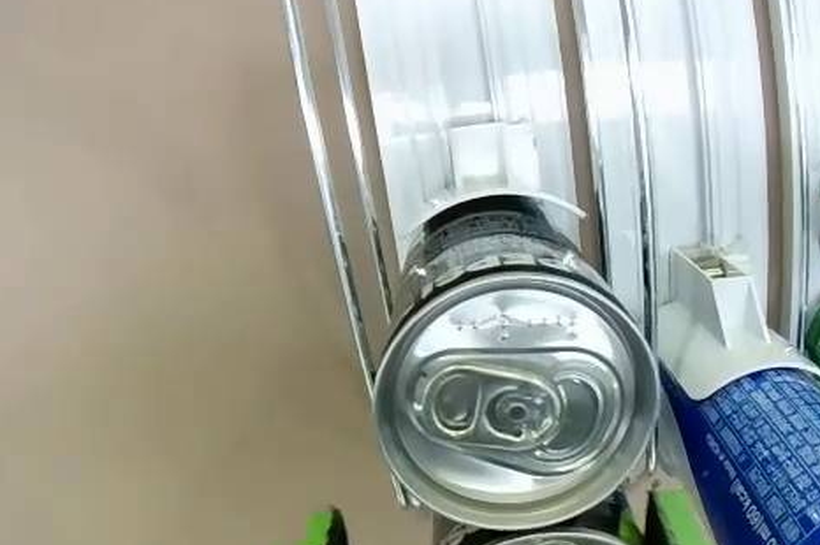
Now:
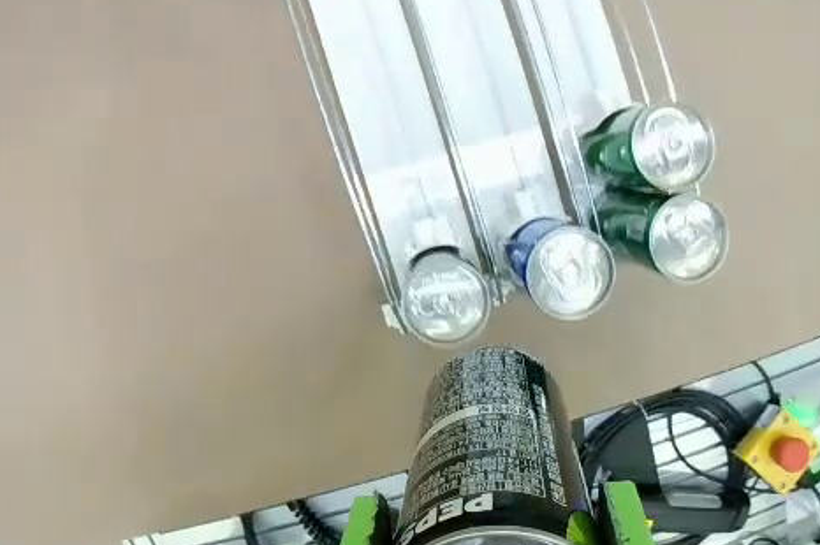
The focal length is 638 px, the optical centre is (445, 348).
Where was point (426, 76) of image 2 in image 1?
out of view
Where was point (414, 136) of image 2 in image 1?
[508, 96]
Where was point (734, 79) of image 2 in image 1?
out of view
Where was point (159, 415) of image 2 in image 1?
[12, 507]
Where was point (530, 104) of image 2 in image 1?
[754, 81]
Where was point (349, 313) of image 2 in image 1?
[322, 422]
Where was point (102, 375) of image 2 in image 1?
out of view
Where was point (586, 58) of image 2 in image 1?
out of view
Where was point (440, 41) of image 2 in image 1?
out of view
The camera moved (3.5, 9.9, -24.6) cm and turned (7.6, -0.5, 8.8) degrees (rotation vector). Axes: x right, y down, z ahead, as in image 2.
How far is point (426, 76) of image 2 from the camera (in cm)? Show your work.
Same point in image 1: out of view, so can't triangulate
Estimated depth: about 44.5 cm
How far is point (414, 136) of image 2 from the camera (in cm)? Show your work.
Same point in image 1: (508, 96)
Lens distortion: too large to triangulate
Estimated depth: about 45.6 cm
